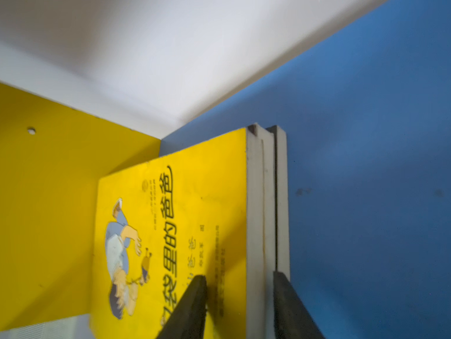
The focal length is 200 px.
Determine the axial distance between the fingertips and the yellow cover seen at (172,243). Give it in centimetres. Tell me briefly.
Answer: 2.3cm more.
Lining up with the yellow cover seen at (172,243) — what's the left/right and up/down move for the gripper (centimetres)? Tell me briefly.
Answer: Shift it 3.6cm left and 0.2cm up.
